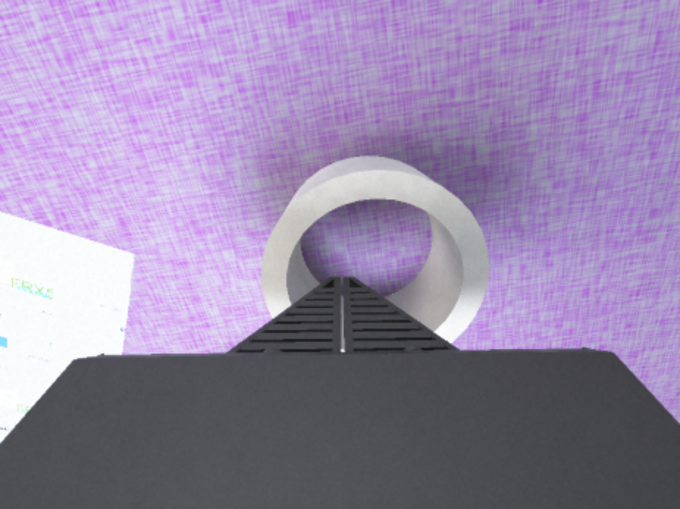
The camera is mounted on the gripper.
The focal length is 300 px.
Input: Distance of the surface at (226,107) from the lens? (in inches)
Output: 5.8 inches
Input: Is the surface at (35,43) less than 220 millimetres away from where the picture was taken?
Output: yes
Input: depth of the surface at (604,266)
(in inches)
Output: 7.1 inches
